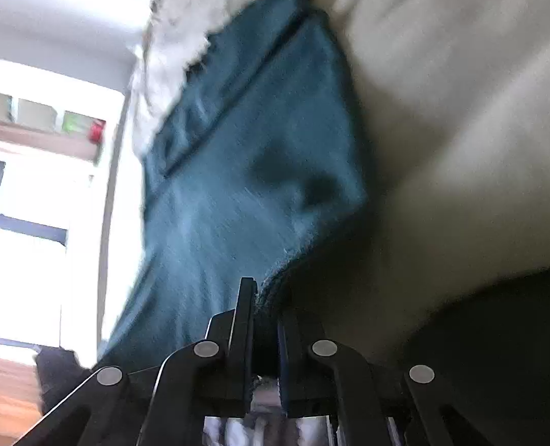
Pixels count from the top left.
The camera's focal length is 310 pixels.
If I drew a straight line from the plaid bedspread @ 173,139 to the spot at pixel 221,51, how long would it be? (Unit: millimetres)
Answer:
not in the image
